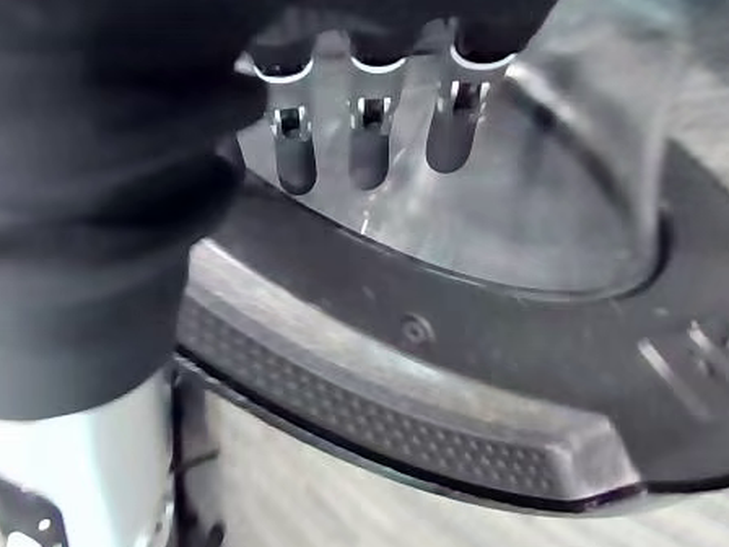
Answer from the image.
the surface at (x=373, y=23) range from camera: 8.1 cm
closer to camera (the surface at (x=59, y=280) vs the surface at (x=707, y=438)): The surface at (x=59, y=280)
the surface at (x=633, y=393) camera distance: 17.9 cm
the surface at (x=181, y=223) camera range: 6.7 cm
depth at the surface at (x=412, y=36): 10.2 cm
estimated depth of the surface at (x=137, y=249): 6.2 cm
